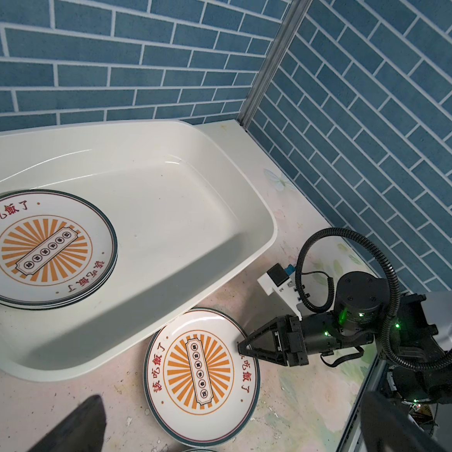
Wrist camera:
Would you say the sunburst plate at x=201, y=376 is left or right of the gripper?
left

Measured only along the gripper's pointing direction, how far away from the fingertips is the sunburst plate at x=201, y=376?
approximately 21.5 cm

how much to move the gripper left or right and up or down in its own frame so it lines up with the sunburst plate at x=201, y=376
left 4.1 cm and down 24.3 cm

